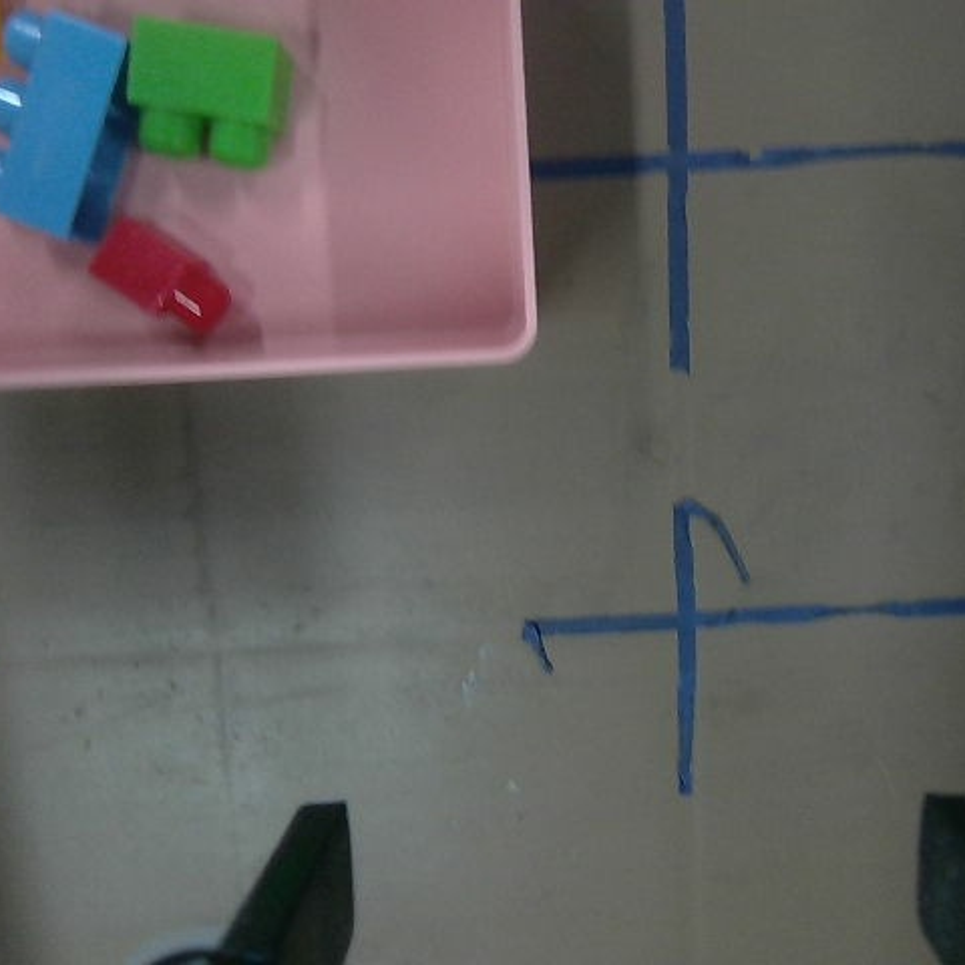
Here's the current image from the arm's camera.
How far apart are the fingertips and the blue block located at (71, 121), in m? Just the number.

0.405

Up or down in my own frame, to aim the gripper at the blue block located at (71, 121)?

up

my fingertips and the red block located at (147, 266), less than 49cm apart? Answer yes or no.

Yes

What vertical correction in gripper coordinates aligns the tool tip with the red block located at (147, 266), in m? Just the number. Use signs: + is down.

-0.126

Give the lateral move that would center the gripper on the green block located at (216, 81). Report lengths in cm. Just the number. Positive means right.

-16.5

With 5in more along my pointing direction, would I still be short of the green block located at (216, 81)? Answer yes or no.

Yes

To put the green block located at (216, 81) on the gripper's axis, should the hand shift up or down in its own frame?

up

